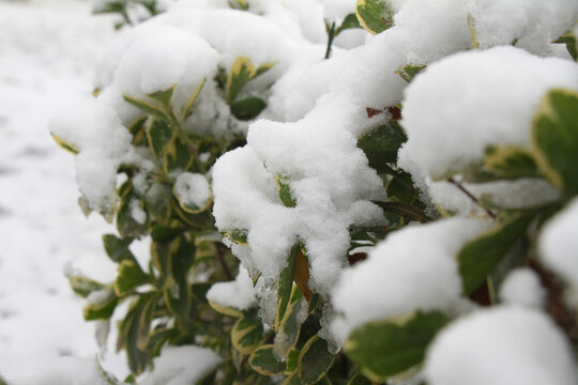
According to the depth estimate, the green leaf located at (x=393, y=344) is 28.1 centimetres from the camera.
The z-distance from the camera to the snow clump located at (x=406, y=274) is 28.2 centimetres.
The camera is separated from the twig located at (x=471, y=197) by 33.8 centimetres.
